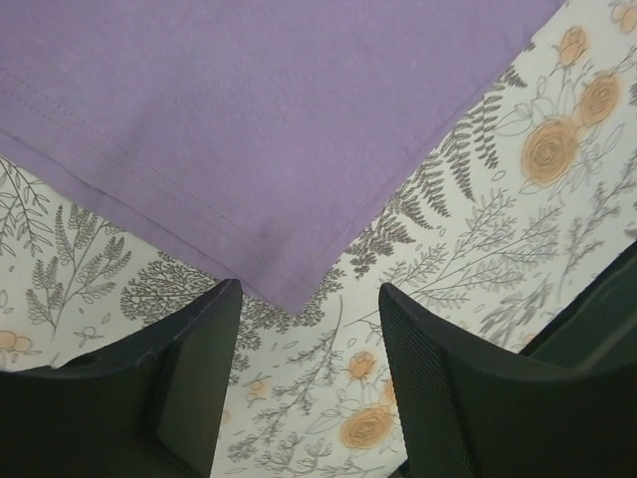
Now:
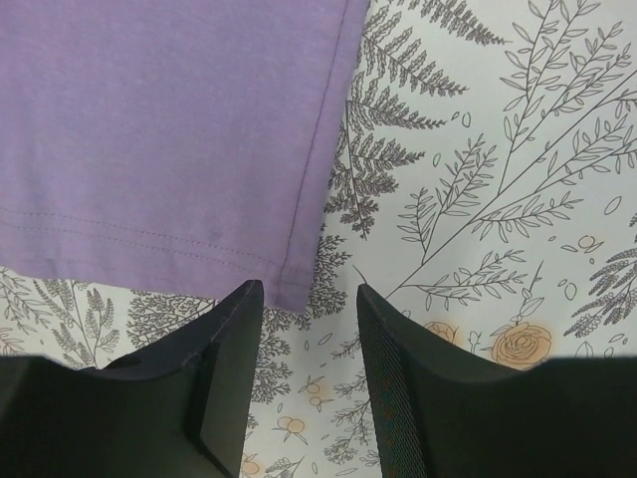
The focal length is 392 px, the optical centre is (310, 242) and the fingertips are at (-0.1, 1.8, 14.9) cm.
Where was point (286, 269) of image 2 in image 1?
[301, 281]
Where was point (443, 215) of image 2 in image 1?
[405, 282]
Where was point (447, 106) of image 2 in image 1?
[438, 220]
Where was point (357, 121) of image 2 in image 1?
[393, 206]
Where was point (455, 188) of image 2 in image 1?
[419, 268]
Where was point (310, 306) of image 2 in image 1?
[296, 315]
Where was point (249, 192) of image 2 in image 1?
[307, 216]
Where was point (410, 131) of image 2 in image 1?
[415, 225]
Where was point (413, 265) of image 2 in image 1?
[374, 308]
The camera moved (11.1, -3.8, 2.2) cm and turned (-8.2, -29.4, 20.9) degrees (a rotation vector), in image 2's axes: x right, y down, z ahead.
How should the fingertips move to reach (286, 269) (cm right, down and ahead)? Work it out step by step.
Match in image 1: (301, 281)
Lens distortion: small
With the camera's turn undone = (301, 281) rotated by (8.2, 29.4, -20.9) degrees = (520, 186)
Disparity in x = 520 - 286 = 234 px
Pixels from centre = 520 - 310 = 210 px
Depth = (focal length * move right - pixels from centre * move ahead) / disparity = (392 * 11.1 - 210 * 2.2) / 234 = (4351.2 - 462) / 234 = 3889.2 / 234 = 16.6 cm
Right of the camera = (x - centre x) * depth / focal length = (286 - 310) * 16.6 / 392 = -1.0 cm
Down from the camera = (y - centre y) * depth / focal length = (269 - 242) * 16.6 / 392 = 1.1 cm
From the fingertips = (right, down, depth) - fingertips = (-1.0, 1.1, 16.6) - (-0.1, 1.8, 14.9) = (-0.9, -0.7, 1.7) cm
If I closed now, would that point be between the fingertips? no
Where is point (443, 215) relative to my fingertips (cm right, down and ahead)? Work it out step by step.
Match in image 1: (405, 282)
Lens distortion: small
With the camera's turn undone = (405, 282) rotated by (8.2, 29.4, -20.9) degrees = (671, 135)
Disparity in x = 671 - 443 = 228 px
Pixels from centre = 671 - 310 = 361 px
Depth = (focal length * move right - pixels from centre * move ahead) / disparity = (392 * 11.1 - 361 * 2.2) / 228 = (4351.2 - 794.2) / 228 = 3557 / 228 = 15.6 cm
Right of the camera = (x - centre x) * depth / focal length = (443 - 310) * 15.6 / 392 = 5.3 cm
Down from the camera = (y - centre y) * depth / focal length = (215 - 242) * 15.6 / 392 = -1.1 cm
From the fingertips = (right, down, depth) - fingertips = (5.3, -1.1, 15.6) - (-0.1, 1.8, 14.9) = (5.4, -2.9, 0.7) cm
If I closed now, would that point be between the fingertips? no
